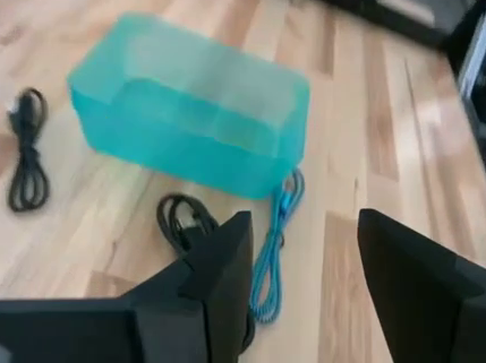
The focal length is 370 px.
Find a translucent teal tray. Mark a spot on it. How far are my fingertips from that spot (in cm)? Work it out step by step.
Where the fingertips would meet: at (306, 227), depth ≈ 11.0 cm
Translucent teal tray: at (192, 109), depth ≈ 37.8 cm
Ahead = object depth - fingertip depth = 37.8 - 11.0 = 26.8 cm
Right of the fingertips ≈ -9.3 cm
Down from the fingertips ≈ -7.5 cm
Total distance = √(ahead² + right² + down²) = √(26.8² + (-9.3)² + (-7.5)²) = 29.3 cm
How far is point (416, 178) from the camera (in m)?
0.436
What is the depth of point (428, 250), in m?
0.077
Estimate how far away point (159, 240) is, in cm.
28.0
